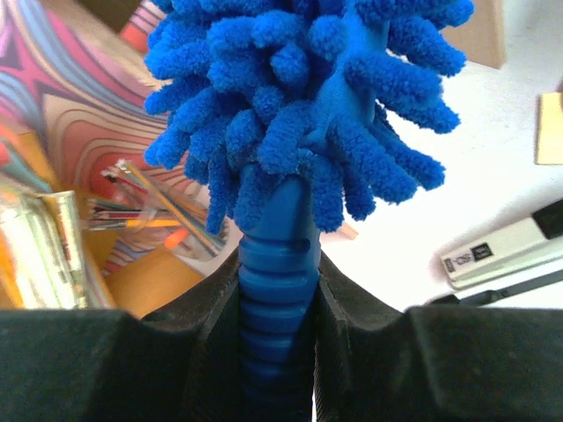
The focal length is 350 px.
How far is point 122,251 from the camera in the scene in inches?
21.66

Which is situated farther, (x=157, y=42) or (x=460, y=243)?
(x=460, y=243)

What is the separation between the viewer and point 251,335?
3.97 inches

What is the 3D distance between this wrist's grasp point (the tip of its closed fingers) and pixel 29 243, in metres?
0.24

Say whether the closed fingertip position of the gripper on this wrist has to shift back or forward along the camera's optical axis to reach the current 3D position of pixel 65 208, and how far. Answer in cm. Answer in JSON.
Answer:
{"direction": "forward", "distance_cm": 12.6}

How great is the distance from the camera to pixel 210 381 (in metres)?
0.06

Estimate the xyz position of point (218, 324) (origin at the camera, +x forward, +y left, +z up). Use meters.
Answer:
(0.070, 0.013, -0.023)

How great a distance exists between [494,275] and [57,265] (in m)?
0.38

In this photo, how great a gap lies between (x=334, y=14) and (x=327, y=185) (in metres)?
0.04

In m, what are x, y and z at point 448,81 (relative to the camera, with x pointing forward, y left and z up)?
(0.415, -0.202, 0.157)

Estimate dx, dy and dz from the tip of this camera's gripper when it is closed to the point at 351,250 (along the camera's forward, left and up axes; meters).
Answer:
(0.258, -0.084, -0.029)

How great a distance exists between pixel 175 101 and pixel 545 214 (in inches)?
11.69

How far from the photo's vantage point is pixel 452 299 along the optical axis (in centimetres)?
31.9

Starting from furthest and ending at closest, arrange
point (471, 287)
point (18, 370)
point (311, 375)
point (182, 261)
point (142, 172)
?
point (182, 261) → point (142, 172) → point (471, 287) → point (311, 375) → point (18, 370)

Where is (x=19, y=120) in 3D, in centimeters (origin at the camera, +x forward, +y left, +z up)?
(45.3, 34.7, 11.9)

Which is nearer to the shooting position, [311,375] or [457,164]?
[311,375]

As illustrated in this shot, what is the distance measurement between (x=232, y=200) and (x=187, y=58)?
0.04 m

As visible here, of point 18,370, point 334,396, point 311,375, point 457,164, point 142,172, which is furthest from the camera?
point 142,172

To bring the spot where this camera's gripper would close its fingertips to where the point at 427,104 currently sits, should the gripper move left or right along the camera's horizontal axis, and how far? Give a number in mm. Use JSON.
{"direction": "right", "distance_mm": 34}

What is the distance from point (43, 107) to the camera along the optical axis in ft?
1.53

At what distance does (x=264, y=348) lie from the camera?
9.9 cm

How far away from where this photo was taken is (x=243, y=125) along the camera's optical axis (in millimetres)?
86

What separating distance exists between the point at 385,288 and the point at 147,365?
358 millimetres

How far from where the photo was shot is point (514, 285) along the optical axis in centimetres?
29.7

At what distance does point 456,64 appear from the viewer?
0.08m

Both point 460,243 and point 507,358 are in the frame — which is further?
point 460,243

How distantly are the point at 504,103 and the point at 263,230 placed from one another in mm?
385
